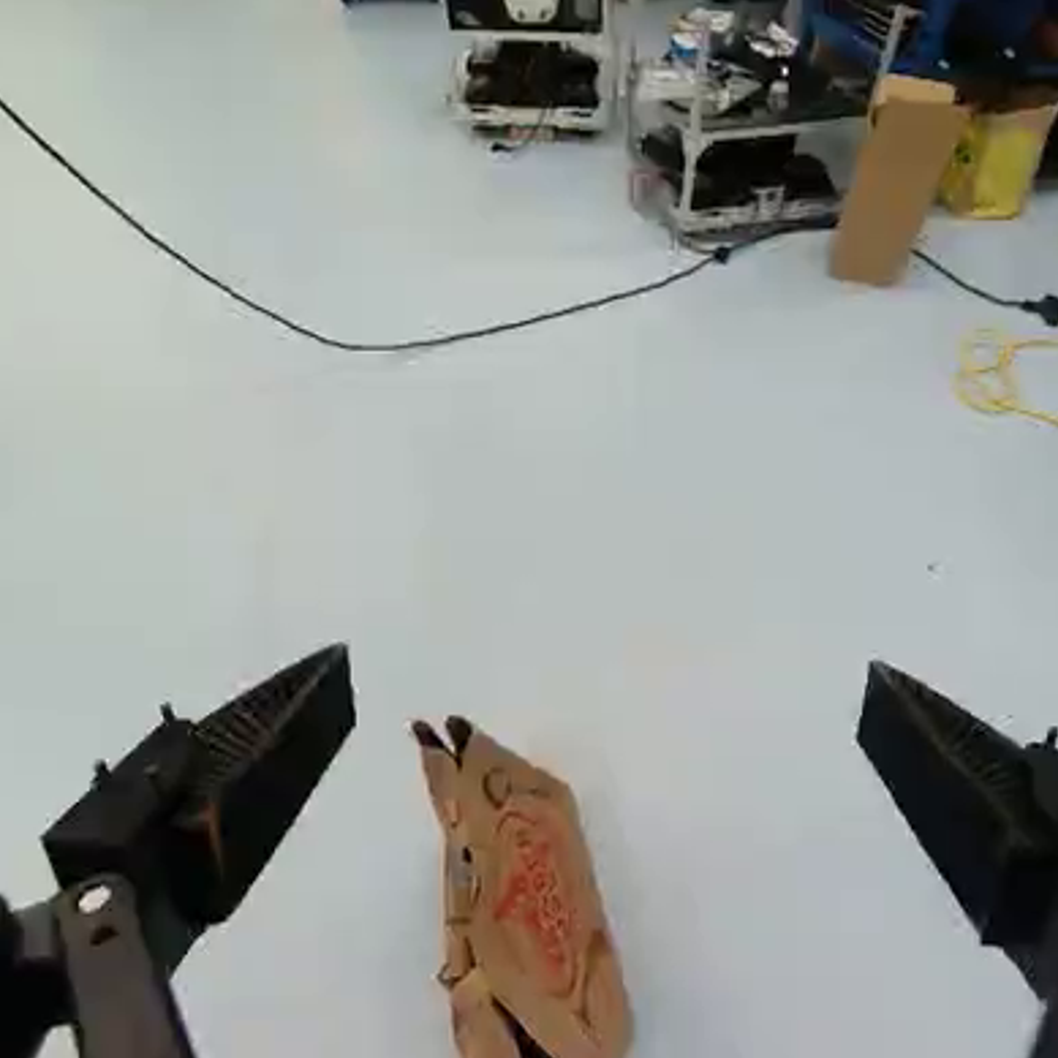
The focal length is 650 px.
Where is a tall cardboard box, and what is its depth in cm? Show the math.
Position in the image: (915, 115)
Opposite edges: (856, 168), (933, 194)
Span in the image = sqrt((933 - 856)^2 + (194 - 168)^2) = 81 px
Actual span ≈ 19.6 cm
Depth = focal length * actual span / span in the image = 650 * 19.6 / 81 = 157.3 cm
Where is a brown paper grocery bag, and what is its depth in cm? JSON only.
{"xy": [529, 966], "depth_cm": 60.8}
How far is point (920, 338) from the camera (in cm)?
160.1
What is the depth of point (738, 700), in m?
1.002
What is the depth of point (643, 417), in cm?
140.1
